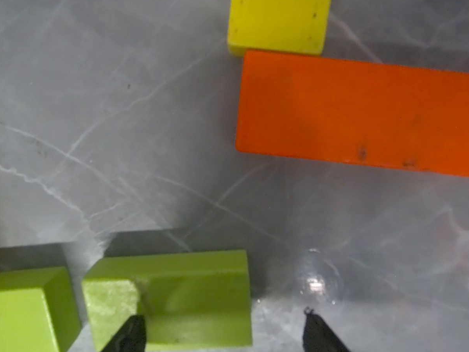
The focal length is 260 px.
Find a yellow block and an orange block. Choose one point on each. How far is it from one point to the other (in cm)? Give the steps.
Yellow block: pixel (280, 0), depth ≈ 7.9 cm
Orange block: pixel (386, 113), depth ≈ 8.1 cm
Offset in the image plane ≈ 4.5 cm
Depth offset = 8.1 - 7.9 = 0.2 cm
Distance = sqrt(offset in the image plane^2 + depth offset^2) = sqrt(4.5^2 + 0.2^2) = 4.5 cm
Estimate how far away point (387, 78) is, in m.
0.080
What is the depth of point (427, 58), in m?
0.091
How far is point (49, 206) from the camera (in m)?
0.105
